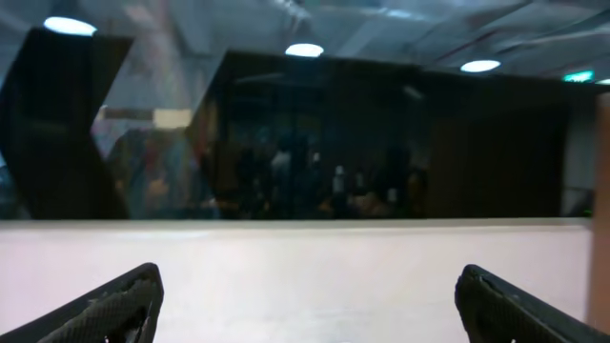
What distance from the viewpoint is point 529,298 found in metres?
0.070

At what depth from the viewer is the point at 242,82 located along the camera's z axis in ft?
2.424

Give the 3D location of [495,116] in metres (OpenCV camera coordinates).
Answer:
(0.553, -0.164, 0.904)

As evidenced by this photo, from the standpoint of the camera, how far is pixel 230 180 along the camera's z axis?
745mm

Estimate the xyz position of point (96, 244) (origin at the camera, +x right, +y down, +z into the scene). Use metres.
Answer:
(-0.456, 0.156, 0.664)

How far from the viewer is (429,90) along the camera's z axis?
85.0cm

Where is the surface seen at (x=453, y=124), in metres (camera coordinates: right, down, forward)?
(0.413, -0.136, 0.873)

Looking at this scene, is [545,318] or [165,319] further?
[165,319]

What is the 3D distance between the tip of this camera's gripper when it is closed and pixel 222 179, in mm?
676

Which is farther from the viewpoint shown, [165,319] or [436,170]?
[436,170]

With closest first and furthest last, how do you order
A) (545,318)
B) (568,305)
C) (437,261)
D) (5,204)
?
(545,318)
(5,204)
(437,261)
(568,305)

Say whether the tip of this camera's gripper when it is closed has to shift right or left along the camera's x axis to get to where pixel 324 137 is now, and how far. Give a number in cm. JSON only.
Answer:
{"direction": "right", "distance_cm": 4.5}

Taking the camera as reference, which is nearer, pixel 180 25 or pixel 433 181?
pixel 180 25

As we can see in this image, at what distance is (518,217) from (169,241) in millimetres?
985

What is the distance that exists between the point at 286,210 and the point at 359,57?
0.436m

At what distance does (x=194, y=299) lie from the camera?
0.711 m

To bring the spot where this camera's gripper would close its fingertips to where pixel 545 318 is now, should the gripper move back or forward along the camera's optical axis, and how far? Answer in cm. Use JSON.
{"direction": "back", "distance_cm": 3.3}

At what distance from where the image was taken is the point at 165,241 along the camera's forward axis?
27.23 inches

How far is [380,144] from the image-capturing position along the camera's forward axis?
825 mm

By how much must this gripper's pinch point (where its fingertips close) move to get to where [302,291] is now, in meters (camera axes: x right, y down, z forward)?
(-0.011, 0.258, 0.663)

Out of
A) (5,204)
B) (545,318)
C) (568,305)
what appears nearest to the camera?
(545,318)

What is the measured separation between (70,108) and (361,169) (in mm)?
685

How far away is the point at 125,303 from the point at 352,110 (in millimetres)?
766

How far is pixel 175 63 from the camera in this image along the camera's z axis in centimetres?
70.3

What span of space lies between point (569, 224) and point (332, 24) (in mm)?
914

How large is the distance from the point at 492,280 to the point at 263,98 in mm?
720

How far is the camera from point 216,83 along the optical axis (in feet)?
2.381
